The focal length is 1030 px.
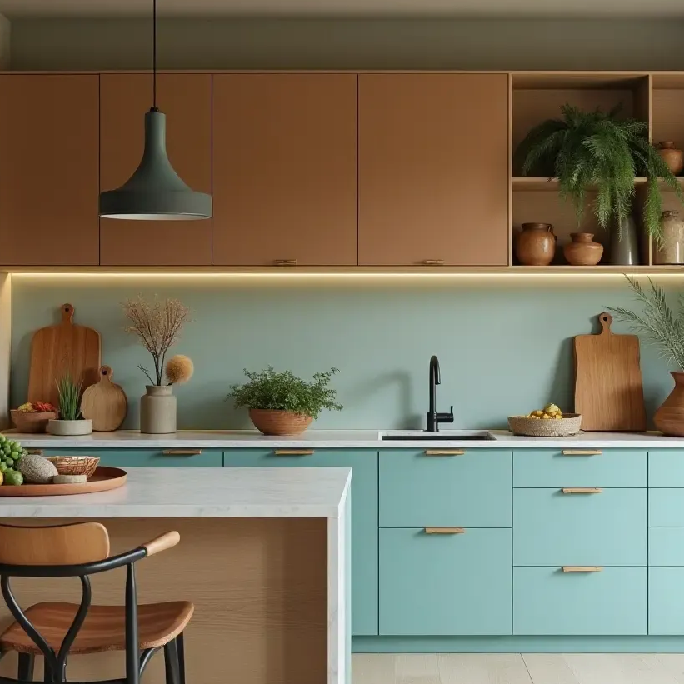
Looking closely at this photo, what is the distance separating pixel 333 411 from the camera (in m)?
4.85

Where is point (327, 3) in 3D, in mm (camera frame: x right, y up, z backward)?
(-65, 1496, -4607)

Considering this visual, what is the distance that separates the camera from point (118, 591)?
2.99 m

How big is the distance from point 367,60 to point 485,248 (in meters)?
1.08

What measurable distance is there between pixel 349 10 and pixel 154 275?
1.51 meters

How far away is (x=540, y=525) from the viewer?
427cm

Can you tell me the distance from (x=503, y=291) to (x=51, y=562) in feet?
9.67

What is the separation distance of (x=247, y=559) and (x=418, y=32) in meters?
2.87

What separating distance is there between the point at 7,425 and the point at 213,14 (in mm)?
2131

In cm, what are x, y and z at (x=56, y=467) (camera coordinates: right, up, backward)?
(-82, -36, -297)

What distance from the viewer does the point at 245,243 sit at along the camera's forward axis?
15.0ft

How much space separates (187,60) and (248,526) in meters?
2.72

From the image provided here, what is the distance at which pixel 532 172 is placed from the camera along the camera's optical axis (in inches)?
189

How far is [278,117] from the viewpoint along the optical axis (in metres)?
4.57

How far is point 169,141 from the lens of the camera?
15.0ft

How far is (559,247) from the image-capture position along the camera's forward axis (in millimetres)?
4820

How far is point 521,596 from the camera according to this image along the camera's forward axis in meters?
4.27

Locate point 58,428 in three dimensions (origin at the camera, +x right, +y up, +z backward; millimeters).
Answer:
(-1236, -379, -4519)
